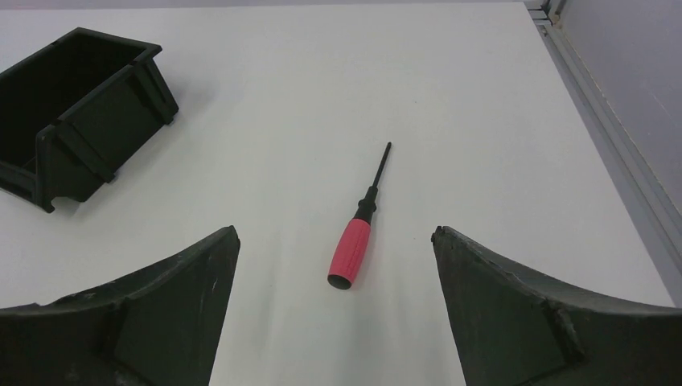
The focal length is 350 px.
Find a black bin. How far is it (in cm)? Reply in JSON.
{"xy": [76, 112], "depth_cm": 28.8}
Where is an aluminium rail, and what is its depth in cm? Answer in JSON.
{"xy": [611, 144], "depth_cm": 35.9}
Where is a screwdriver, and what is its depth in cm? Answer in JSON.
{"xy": [351, 251], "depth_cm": 26.4}
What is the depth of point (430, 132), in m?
0.37
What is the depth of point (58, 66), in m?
0.37
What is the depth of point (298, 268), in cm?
28.1
